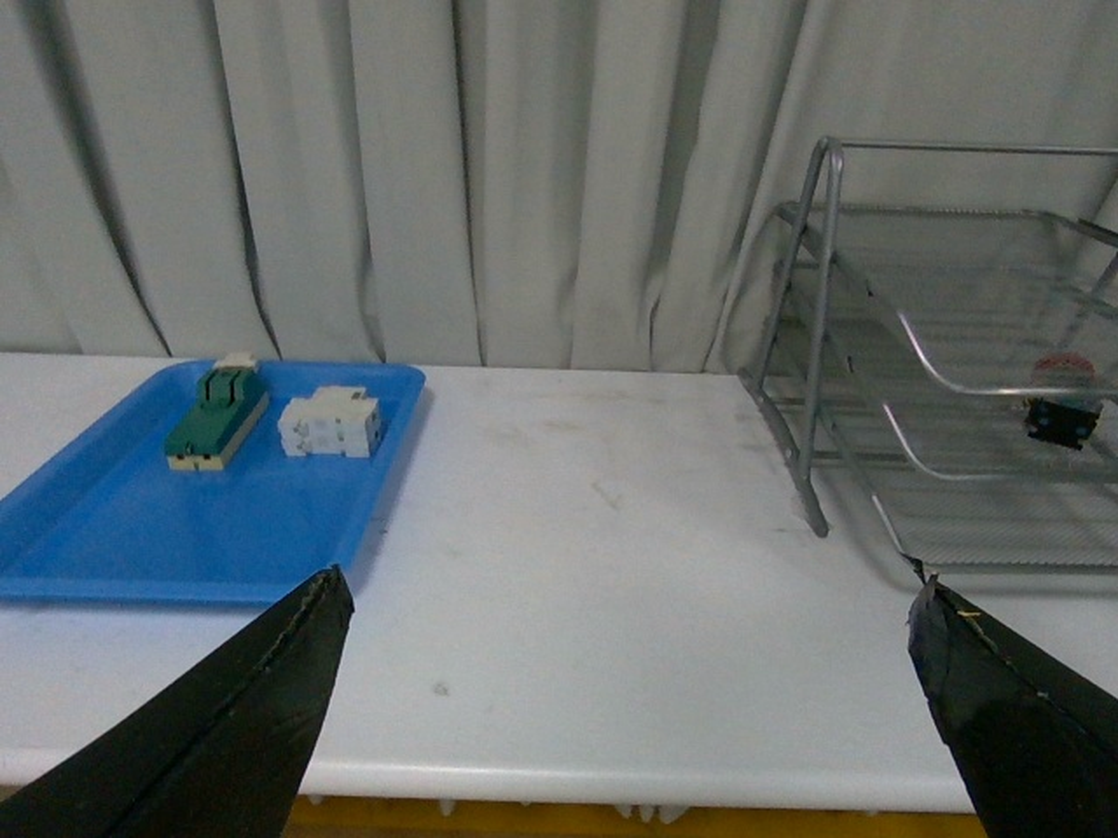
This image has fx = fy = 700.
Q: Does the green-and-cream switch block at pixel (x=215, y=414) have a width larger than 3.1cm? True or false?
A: true
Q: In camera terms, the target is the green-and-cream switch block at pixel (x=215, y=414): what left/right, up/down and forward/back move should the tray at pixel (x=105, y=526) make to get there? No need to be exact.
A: right 4cm, up 9cm and forward 9cm
